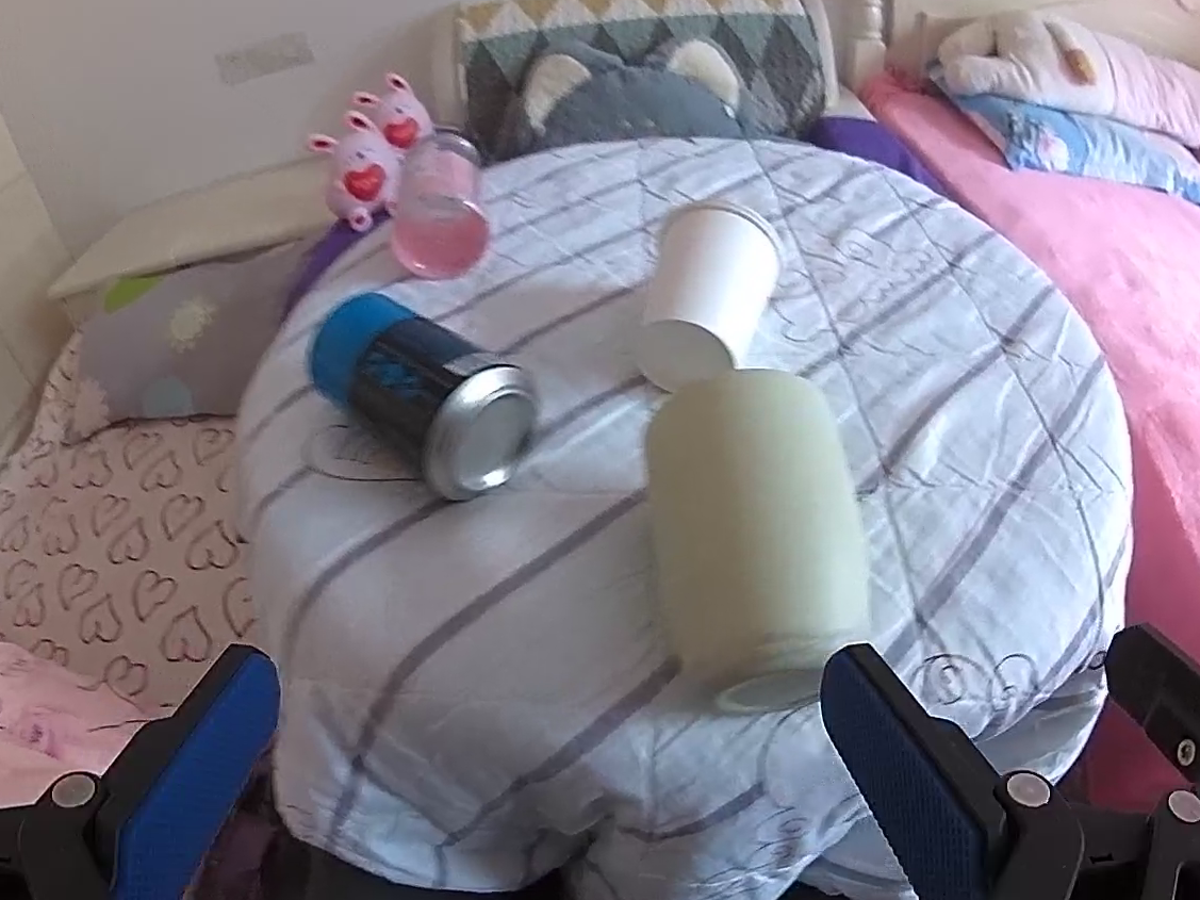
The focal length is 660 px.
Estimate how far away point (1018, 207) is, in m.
0.718
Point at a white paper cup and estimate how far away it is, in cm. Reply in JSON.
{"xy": [710, 289], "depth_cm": 30.3}
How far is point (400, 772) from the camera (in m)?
0.278
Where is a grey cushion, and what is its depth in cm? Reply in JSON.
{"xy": [614, 92], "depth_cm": 94.2}
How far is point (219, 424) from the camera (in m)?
1.056
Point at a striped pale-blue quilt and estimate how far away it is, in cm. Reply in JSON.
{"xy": [934, 422], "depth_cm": 28.4}
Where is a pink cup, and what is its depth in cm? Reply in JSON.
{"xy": [441, 209], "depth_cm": 40.9}
